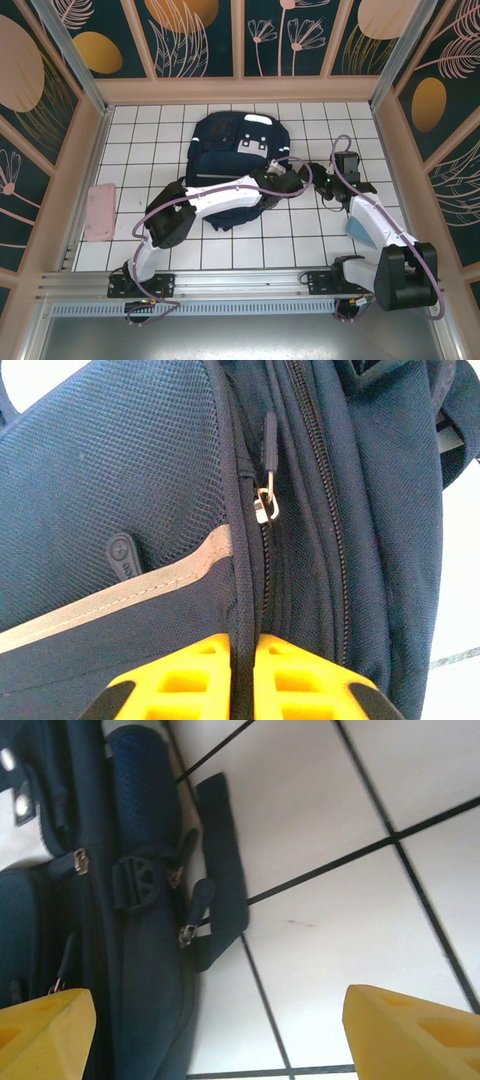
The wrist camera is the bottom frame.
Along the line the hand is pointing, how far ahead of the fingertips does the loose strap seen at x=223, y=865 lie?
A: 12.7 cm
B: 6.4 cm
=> A: 12.7 cm
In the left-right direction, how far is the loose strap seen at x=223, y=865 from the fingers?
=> right: 0.6 cm
